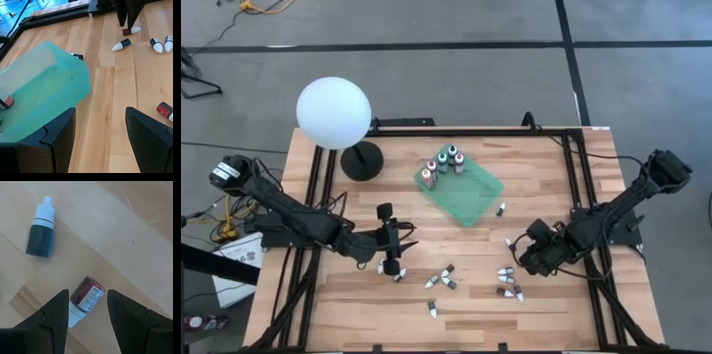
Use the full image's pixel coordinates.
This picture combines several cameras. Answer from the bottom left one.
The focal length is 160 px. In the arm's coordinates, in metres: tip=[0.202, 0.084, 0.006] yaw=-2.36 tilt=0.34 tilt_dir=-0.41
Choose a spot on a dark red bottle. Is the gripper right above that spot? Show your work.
Dark red bottle: at (87, 295)
Where the gripper would land: (88, 293)
Error right in the picture ≈ -0.001 m
Error up in the picture ≈ -0.001 m
Picture right, in the arm's axes = (cos(yaw), sin(yaw)) = (cos(-2.36), sin(-2.36)) = (-0.710, -0.704)
Picture up, in the arm's axes = (-sin(yaw), cos(yaw)) = (0.704, -0.710)
Move = error right * picture right + error up * picture up = -0.001 * (-0.710, -0.704) + (-0.001) * (0.704, -0.710) = (0.000, 0.001) m
Goal = tip + move = (0.202, 0.084) + (0.000, 0.001) = (0.202, 0.085) m
Distance to move = sqrt(0.000^2 + 0.001^2) = 0.001 m
Lined up (within 0.02 m)? 0.001 < 0.02, so yes
